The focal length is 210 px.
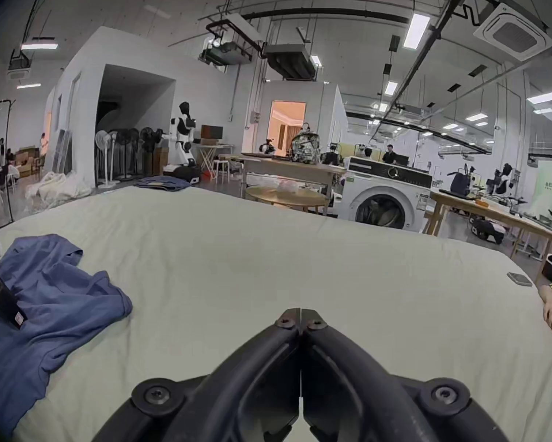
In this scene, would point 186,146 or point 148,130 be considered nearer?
point 186,146

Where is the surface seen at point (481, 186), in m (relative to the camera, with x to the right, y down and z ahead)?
(5.877, -1.015, 3.917)

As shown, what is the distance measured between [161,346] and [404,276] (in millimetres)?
551

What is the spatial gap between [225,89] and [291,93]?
6.797ft

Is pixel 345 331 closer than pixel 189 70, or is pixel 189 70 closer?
pixel 345 331

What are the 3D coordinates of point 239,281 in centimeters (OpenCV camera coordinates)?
(-7.4, 12.2, 40.4)

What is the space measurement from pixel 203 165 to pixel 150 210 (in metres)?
4.134

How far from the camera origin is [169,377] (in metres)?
0.193

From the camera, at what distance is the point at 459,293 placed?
0.367 metres

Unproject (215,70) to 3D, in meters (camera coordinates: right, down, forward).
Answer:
(-1.894, -4.334, 4.906)

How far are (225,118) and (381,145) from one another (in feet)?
19.502

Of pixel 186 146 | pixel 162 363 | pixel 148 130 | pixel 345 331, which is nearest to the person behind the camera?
pixel 162 363

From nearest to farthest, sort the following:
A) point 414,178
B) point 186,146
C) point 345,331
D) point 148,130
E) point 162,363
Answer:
point 162,363
point 345,331
point 414,178
point 186,146
point 148,130

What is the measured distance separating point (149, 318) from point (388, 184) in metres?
1.352

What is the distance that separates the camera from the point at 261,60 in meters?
5.273

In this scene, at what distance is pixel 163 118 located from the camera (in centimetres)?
424.7

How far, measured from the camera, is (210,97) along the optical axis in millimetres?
5085

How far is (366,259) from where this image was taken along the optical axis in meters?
0.536

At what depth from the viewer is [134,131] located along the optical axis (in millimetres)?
3838

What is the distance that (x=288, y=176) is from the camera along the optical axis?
5.288ft

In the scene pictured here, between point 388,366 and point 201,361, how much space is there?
263mm

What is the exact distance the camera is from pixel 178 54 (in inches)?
142.77
